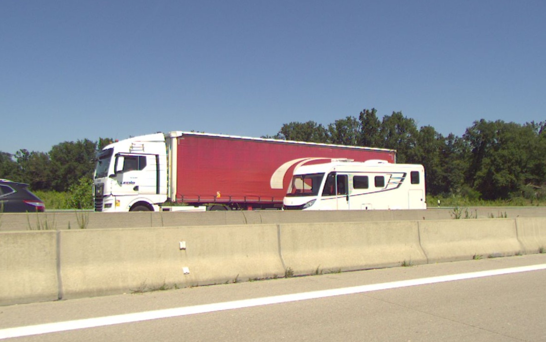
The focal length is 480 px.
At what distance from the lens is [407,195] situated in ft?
75.4

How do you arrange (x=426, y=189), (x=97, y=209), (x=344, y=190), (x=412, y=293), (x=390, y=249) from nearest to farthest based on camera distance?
(x=412, y=293) → (x=97, y=209) → (x=390, y=249) → (x=344, y=190) → (x=426, y=189)

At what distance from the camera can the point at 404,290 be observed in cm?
688

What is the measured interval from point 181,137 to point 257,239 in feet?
46.0

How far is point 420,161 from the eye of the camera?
2360 cm

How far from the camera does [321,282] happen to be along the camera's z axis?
7.18m

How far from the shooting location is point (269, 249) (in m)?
7.89

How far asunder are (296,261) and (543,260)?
5.53m

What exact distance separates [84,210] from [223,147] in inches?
536

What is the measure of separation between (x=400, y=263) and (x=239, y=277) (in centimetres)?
342

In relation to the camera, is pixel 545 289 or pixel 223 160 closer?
pixel 545 289

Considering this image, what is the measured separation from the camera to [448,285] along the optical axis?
7354 mm

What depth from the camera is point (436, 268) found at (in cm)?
884

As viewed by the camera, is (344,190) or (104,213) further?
(344,190)

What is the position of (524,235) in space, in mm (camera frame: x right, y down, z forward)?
(6115, 1520, 12336)

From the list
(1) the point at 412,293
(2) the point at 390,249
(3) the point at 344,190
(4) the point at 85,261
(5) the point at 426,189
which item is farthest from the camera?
(5) the point at 426,189

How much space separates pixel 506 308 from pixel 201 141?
16811 mm

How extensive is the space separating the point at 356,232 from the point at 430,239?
210 cm

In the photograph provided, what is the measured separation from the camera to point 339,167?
71.0 ft

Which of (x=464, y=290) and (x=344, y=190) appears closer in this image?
(x=464, y=290)

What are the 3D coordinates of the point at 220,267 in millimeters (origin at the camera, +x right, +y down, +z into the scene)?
(-797, 1390, 7151)

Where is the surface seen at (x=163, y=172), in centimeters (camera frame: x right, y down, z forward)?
(-467, 6, 2005)

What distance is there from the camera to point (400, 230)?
386 inches
